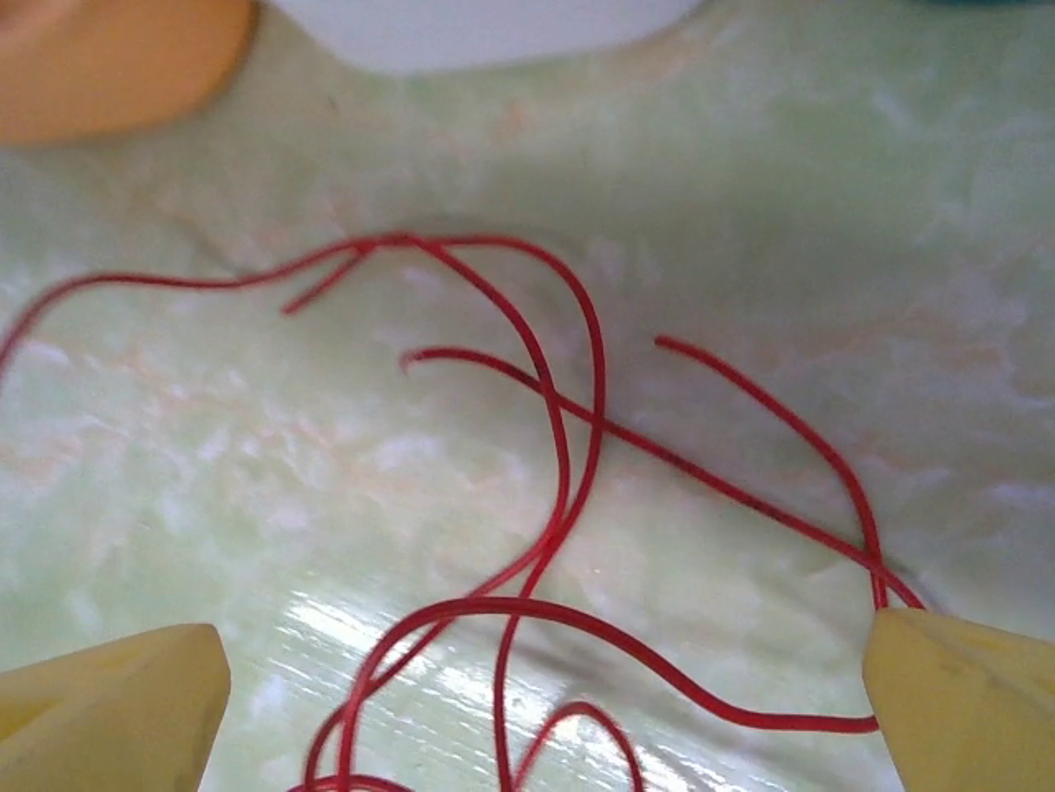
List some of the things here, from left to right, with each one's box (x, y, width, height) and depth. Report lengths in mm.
orange plastic object: [0, 0, 256, 144]; 185 mm
red cord: [0, 233, 923, 559]; 199 mm

